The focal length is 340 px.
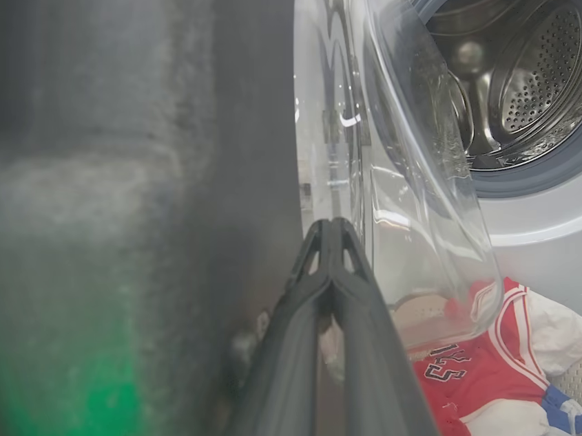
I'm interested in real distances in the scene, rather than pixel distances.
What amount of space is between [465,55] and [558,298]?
56.2 centimetres

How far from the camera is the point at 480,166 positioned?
0.497m

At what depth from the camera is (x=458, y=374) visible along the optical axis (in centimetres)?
51.8

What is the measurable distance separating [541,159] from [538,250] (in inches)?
5.85

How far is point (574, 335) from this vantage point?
437mm

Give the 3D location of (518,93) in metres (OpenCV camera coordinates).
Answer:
(0.536, -0.298, 0.709)

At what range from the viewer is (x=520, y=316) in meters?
0.479

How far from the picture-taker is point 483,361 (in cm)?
51.2

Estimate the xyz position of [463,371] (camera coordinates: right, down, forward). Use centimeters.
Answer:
(28.1, 25.4, 52.2)

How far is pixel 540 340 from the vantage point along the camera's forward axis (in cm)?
47.9

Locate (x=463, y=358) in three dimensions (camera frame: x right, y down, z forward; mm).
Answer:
(291, 242, 539)

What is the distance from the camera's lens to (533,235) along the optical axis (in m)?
0.489

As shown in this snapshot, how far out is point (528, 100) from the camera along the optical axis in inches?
27.32

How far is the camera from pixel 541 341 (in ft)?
1.567

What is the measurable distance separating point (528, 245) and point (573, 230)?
69 millimetres
